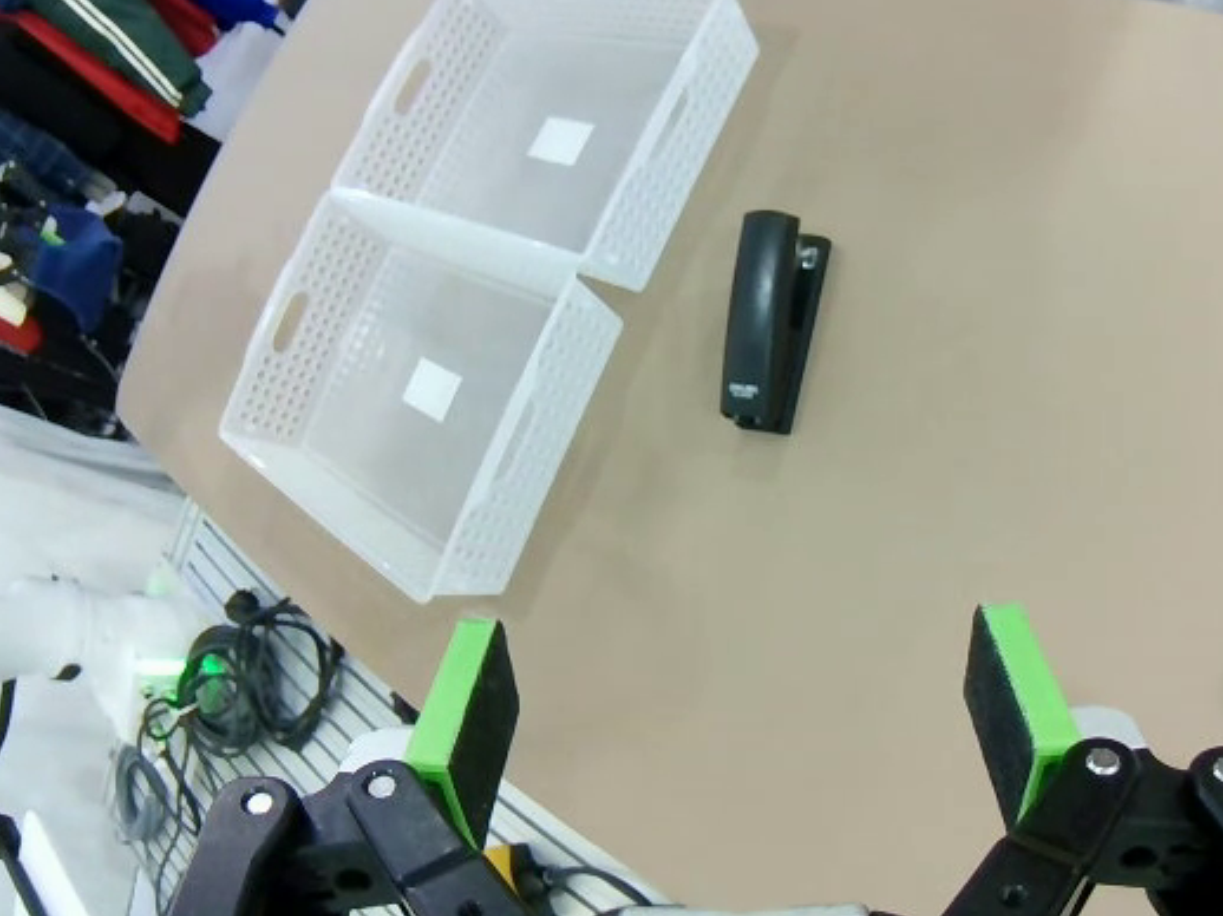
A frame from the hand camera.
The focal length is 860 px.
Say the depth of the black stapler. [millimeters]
447 millimeters

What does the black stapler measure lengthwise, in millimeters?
114 millimeters

